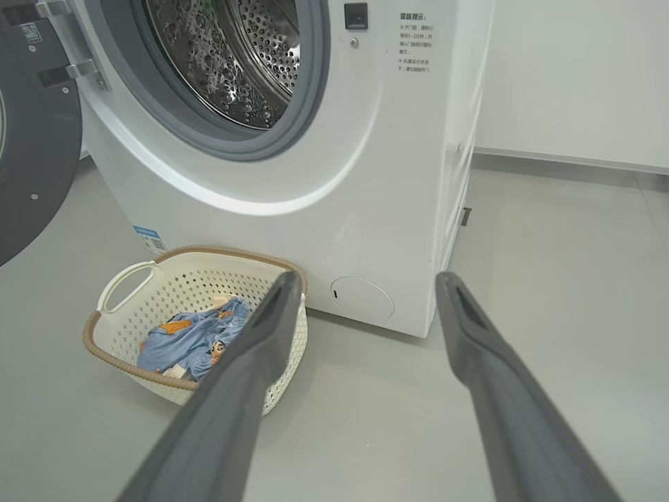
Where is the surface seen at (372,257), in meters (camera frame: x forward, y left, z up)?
(0.500, -0.054, -0.008)

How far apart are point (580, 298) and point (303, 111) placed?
62.0 centimetres

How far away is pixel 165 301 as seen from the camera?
628 millimetres

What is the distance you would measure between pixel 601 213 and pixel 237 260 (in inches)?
35.26

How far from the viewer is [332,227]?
49.2 centimetres

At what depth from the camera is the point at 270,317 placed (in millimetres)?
90

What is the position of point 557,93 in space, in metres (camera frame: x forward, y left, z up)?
(0.853, -0.557, 0.397)

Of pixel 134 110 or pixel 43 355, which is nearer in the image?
pixel 134 110

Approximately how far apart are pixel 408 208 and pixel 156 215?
46.9cm

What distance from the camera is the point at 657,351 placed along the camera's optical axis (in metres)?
0.534

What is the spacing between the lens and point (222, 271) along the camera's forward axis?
2.096 ft

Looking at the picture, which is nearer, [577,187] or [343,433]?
[343,433]

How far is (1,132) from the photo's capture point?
44.0cm

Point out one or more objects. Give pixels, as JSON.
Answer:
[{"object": "basket", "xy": [118, 359]}]

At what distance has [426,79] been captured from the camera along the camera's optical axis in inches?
13.09

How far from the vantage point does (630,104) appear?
31.49 inches

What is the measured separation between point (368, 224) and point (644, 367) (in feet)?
1.703

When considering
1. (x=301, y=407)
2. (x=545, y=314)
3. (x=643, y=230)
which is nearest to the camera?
(x=301, y=407)
